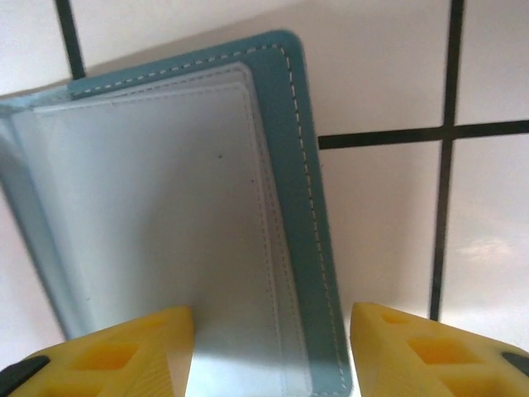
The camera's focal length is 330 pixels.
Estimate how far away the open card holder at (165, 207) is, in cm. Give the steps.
Real size: about 9.0 cm
Opposite edges: (31, 256), (326, 211)
Size in pixels = sqrt((326 - 31)^2 + (256 - 211)^2) = 298 px
Depth = focal length * real size / size in pixels = 330 * 9.0 / 298 = 10.0 cm
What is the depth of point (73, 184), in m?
0.092
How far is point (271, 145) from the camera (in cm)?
8.7
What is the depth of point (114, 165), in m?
0.090
